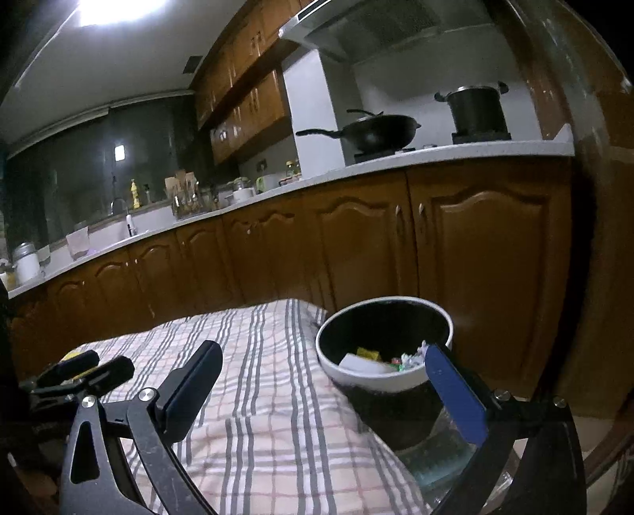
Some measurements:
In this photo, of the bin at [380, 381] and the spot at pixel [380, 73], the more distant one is the spot at pixel [380, 73].
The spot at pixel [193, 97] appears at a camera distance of 177 centimetres.
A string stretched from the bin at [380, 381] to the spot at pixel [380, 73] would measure 143 centimetres.
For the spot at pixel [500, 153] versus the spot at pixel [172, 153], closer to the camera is the spot at pixel [500, 153].
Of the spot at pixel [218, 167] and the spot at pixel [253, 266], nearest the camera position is the spot at pixel [253, 266].
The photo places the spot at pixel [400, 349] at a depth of 43 centimetres.
